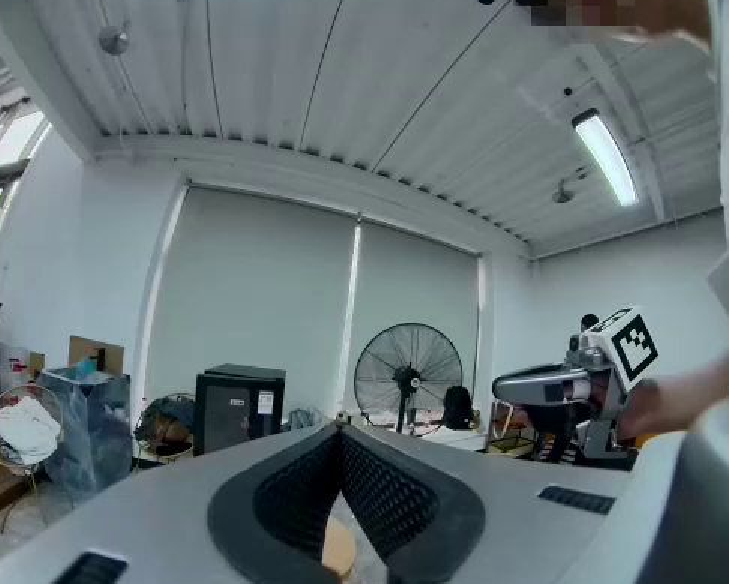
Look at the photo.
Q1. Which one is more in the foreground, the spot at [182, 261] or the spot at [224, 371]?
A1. I'd say the spot at [224, 371].

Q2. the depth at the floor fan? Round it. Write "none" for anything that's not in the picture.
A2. It's 1.5 meters away.

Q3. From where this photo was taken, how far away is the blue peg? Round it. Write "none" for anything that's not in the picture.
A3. none

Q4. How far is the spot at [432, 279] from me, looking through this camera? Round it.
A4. Roughly 2.6 meters.

